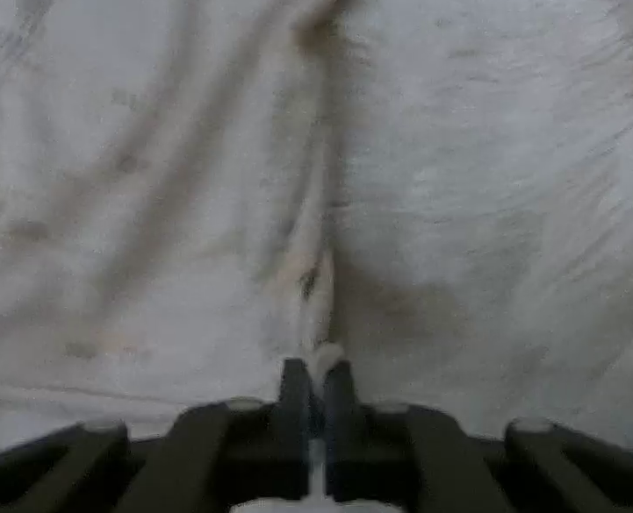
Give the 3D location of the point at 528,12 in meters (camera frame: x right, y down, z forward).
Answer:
(0.063, -0.073, 0.178)

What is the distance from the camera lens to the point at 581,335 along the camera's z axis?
147 millimetres

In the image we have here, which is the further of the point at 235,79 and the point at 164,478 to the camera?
the point at 235,79

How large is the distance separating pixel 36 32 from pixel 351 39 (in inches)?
9.78

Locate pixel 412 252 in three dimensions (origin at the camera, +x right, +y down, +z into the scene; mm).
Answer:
(26, -1, 179)

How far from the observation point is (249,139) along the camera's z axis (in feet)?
0.734

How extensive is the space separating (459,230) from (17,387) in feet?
0.684

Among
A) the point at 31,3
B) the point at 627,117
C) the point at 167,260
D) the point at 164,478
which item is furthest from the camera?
the point at 31,3

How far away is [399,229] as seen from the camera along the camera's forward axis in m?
0.183

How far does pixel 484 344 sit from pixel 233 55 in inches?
5.76

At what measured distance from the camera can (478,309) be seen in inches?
6.49

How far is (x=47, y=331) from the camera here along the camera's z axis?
0.860ft

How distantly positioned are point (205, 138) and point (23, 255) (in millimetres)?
117

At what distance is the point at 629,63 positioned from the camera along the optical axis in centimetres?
15.7

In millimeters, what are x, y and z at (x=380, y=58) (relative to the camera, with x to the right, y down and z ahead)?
(21, -65, 206)

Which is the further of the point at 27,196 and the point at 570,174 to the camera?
the point at 27,196

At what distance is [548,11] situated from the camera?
0.570 ft

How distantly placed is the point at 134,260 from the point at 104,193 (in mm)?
40

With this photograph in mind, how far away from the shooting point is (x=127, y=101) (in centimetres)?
27.1

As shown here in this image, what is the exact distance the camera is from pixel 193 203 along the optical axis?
23.1cm

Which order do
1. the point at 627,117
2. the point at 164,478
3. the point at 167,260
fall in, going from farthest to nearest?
1. the point at 167,260
2. the point at 627,117
3. the point at 164,478
